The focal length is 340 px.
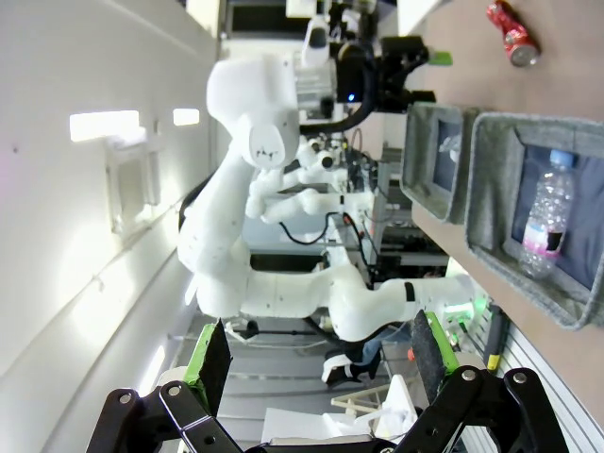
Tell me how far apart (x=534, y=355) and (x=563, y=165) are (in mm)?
439

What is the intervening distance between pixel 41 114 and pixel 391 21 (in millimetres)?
3697

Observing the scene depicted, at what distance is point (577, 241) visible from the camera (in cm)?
34.3

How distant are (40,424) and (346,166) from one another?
2.647 metres

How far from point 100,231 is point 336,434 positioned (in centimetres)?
213.3

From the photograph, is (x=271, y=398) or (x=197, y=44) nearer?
(x=271, y=398)

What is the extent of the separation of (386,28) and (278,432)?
4282 mm

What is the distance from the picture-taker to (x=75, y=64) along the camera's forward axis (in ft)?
5.657

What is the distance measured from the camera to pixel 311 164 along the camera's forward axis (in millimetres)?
1868

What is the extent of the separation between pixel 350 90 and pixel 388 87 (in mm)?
58

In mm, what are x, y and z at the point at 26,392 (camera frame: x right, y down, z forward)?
(-1474, 843, 1292)

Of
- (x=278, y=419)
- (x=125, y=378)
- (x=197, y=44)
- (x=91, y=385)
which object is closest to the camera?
(x=278, y=419)

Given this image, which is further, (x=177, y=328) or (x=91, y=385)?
(x=177, y=328)

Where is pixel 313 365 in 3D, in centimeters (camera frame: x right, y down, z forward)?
(16.3, 153.8, 390.7)

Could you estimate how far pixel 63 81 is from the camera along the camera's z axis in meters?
1.639

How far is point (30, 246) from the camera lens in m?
1.474

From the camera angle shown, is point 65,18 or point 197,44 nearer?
point 65,18

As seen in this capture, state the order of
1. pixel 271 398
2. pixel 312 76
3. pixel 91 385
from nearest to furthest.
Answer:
1. pixel 312 76
2. pixel 91 385
3. pixel 271 398

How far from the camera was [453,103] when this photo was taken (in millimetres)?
696

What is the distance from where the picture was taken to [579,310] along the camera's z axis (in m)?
0.297

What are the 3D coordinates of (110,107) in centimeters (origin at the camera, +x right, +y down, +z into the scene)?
(-148.4, -101.1, 230.2)

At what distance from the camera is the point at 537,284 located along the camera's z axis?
37.6 centimetres

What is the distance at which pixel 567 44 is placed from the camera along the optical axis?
12.44 inches
